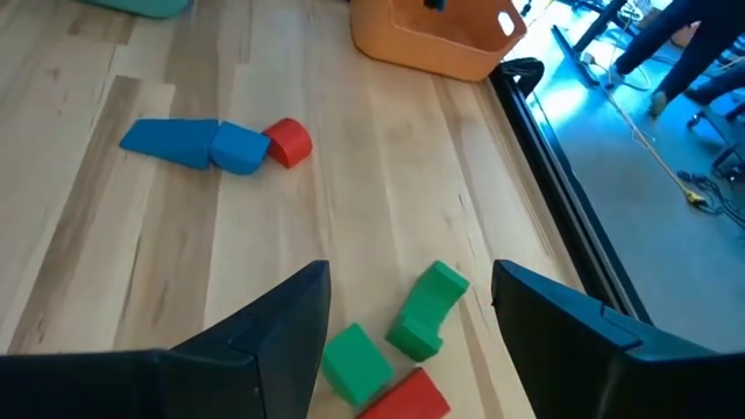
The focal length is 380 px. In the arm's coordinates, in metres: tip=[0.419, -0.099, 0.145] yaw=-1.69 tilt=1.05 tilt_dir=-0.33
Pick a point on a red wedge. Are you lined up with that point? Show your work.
Red wedge: at (410, 395)
Going straight down, the gripper lands at: (311, 391)
Error right in the picture ~ 0.056 m
Error up in the picture ~ -0.002 m
Picture right, in the arm's axes = (cos(yaw), sin(yaw)) = (cos(-1.69), sin(-1.69)) = (-0.119, -0.993)
Picture up, in the arm's axes = (-sin(yaw), cos(yaw)) = (0.993, -0.119)
Move = error right * picture right + error up * picture up = 0.056 * (-0.119, -0.993) + (-0.002) * (0.993, -0.119) = (-0.009, -0.055) m
Goal = tip + move = (0.419, -0.099) + (-0.009, -0.055) = (0.410, -0.154) m
Length of the move = sqrt((-0.009)**2 + (-0.055)**2) = 0.056 m
Lined up (within 0.02 m)? 0.056 >= 0.02, so no
